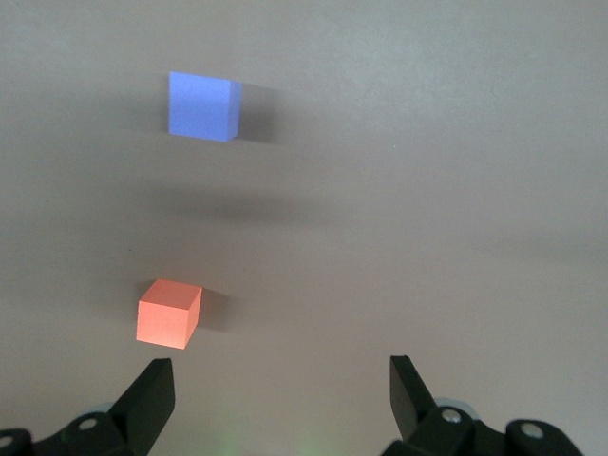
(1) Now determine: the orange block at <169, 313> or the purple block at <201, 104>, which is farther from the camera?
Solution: The orange block
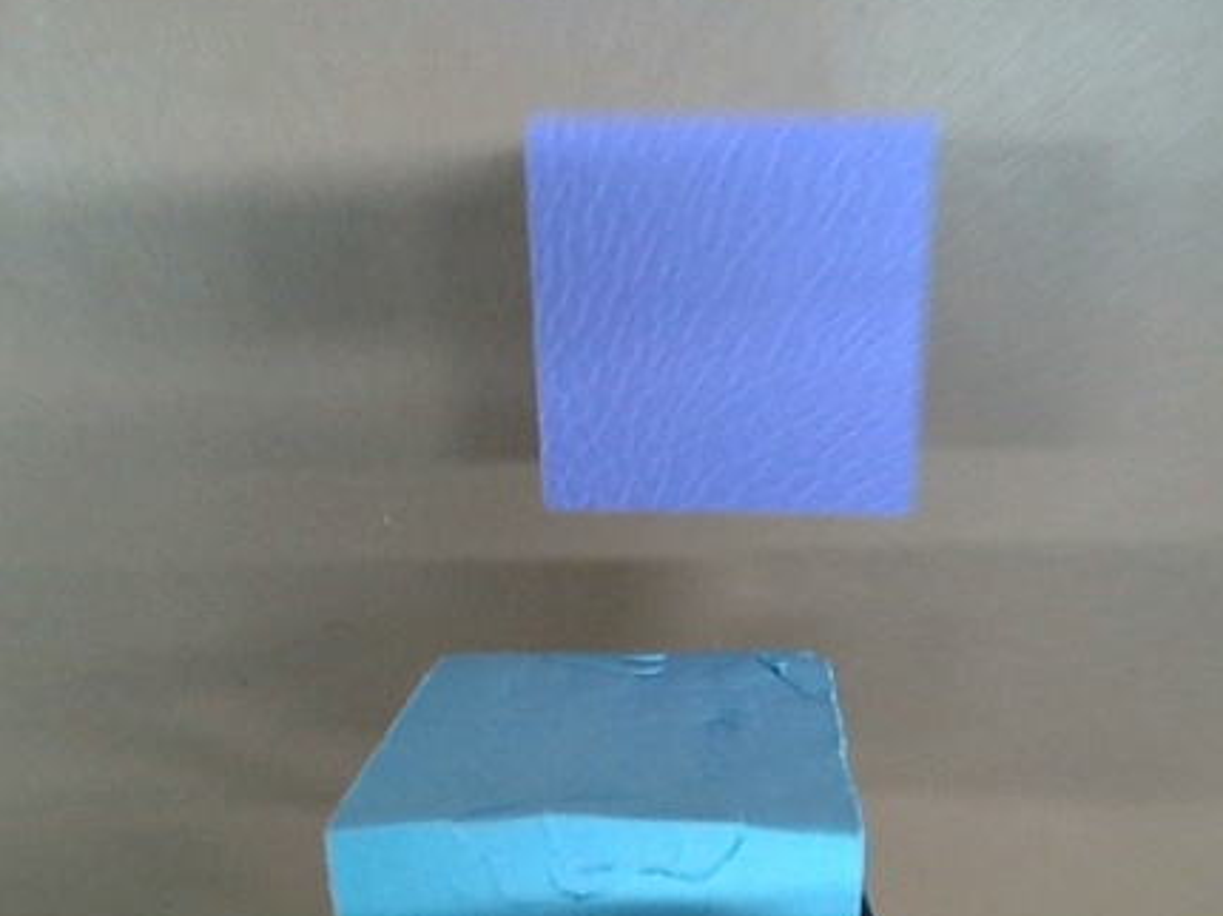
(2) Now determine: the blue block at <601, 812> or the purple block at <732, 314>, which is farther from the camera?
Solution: The purple block
